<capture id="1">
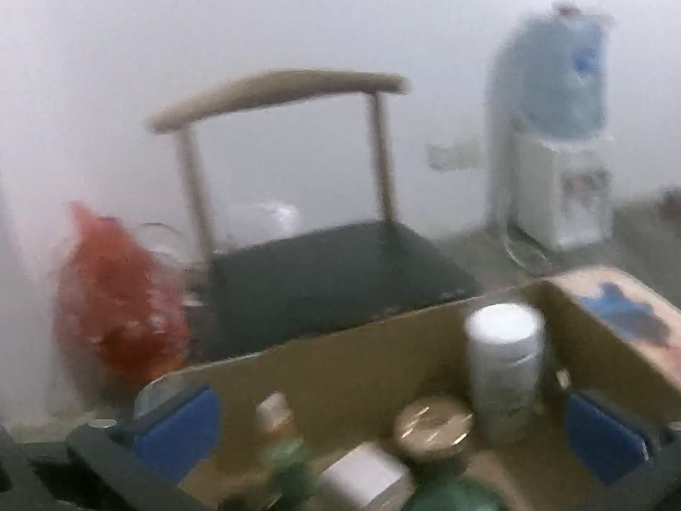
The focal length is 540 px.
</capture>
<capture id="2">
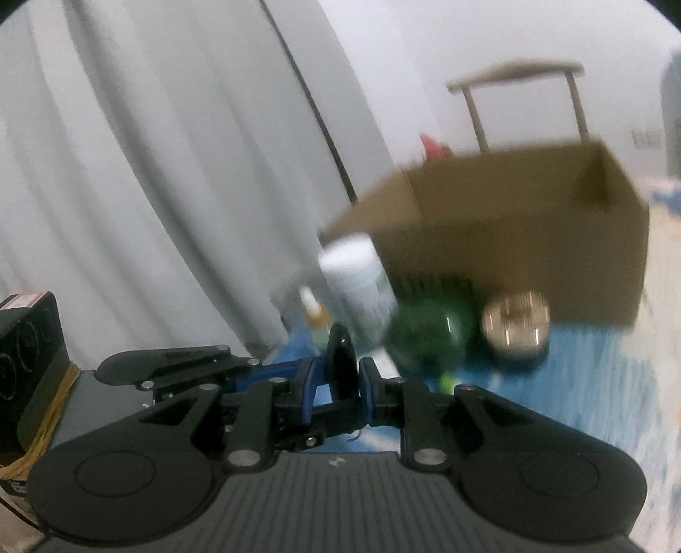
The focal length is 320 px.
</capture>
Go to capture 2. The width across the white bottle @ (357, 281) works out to 0.052 m.
